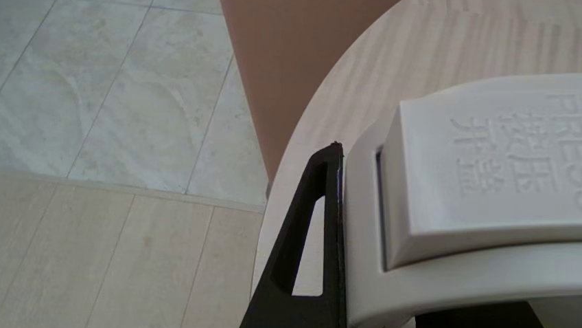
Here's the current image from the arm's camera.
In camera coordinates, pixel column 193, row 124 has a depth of 123.7 cm.
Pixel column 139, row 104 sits 128.5 cm from the camera.
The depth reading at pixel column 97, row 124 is 125.9 cm.
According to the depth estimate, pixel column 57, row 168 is 119.9 cm from the camera.
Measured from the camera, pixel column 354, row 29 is 53.7 cm away.
